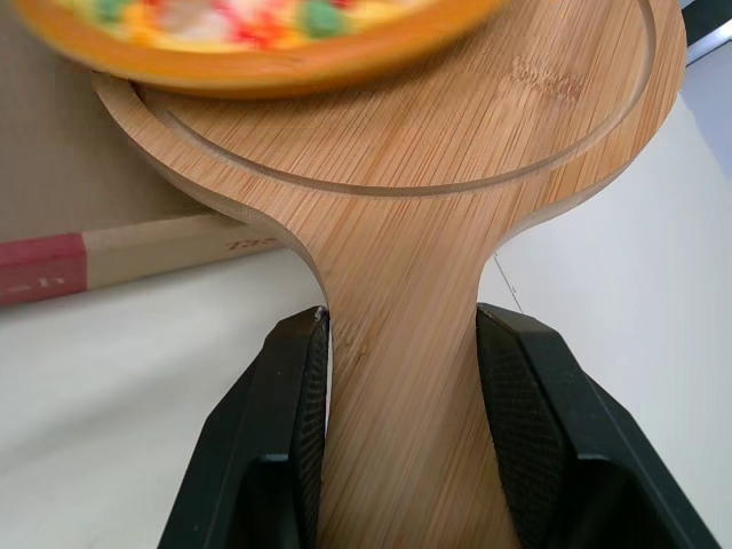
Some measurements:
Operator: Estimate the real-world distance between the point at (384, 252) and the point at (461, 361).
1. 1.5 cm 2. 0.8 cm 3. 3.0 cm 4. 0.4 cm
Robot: 3
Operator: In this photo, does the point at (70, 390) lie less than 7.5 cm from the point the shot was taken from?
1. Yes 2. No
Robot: 2
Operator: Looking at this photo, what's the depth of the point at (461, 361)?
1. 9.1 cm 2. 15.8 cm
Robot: 1
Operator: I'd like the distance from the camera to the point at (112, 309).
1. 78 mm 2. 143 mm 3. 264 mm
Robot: 2
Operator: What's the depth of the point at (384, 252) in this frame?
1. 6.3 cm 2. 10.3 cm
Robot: 2
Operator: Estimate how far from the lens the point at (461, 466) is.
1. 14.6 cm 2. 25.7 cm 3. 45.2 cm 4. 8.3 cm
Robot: 4
